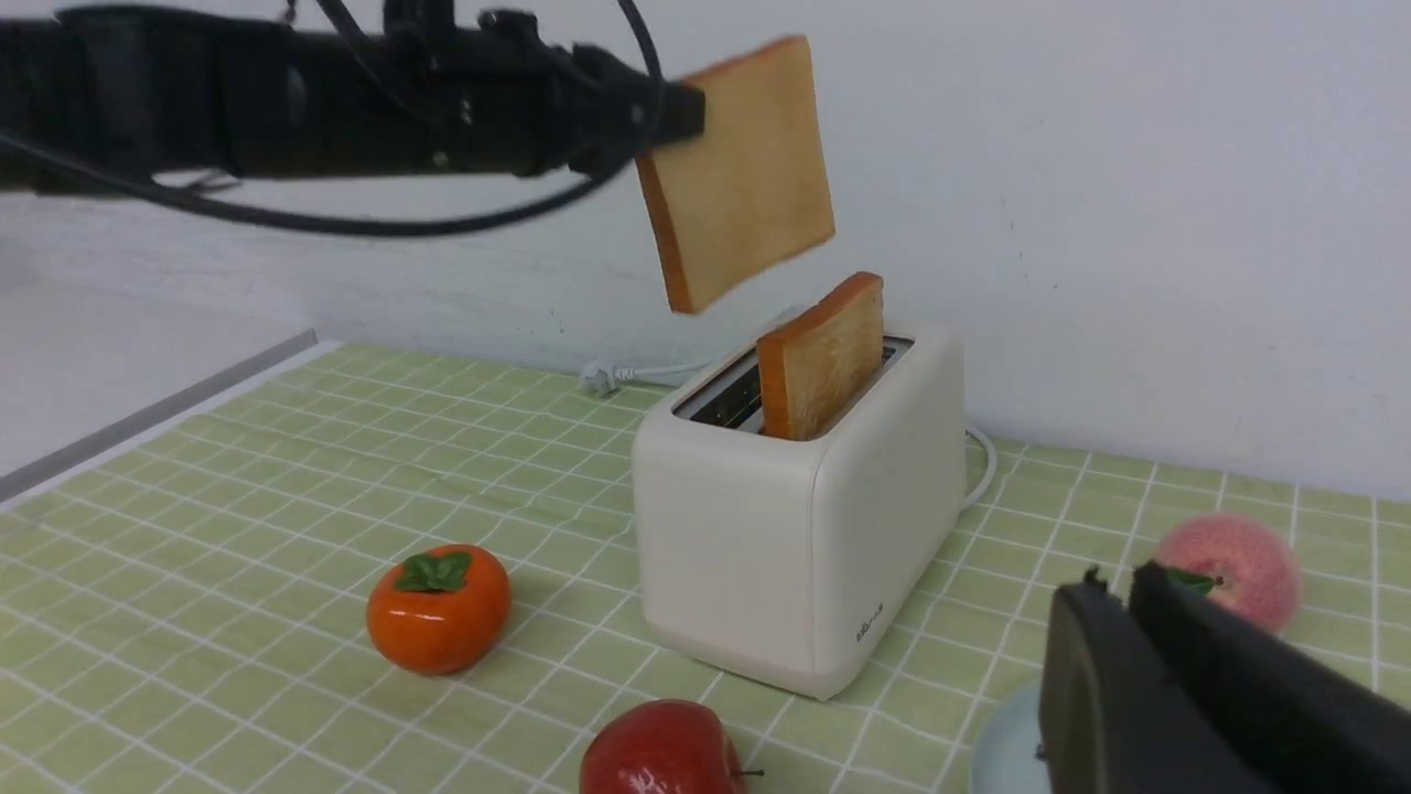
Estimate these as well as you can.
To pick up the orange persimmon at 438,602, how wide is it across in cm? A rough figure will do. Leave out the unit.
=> 9
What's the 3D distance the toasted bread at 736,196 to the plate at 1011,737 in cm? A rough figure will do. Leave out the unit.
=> 32
